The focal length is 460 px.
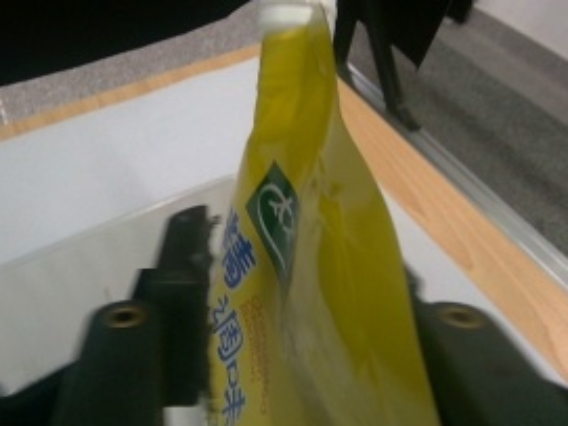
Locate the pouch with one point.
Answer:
[315, 282]

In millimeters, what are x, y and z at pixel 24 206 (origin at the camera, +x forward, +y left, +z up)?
(298, 182, 5)

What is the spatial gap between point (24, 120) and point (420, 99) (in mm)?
1251

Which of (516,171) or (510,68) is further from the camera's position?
(510,68)

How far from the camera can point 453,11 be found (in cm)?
166.5

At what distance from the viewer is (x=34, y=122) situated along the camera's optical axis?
0.36 meters

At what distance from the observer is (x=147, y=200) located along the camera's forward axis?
31.3 centimetres

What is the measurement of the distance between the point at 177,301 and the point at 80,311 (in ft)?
0.52

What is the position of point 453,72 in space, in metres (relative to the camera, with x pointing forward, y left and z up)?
(1.508, -0.524, 0.440)

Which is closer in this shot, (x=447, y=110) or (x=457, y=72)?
(x=447, y=110)

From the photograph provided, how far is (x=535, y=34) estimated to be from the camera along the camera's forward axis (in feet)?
4.90

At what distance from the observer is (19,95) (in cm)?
126.7

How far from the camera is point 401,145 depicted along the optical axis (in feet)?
1.30

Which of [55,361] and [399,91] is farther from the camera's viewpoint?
[399,91]

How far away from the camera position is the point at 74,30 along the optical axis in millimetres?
1078

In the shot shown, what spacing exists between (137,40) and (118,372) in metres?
1.31

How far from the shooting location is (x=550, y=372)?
0.27 m

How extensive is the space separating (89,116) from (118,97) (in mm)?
44
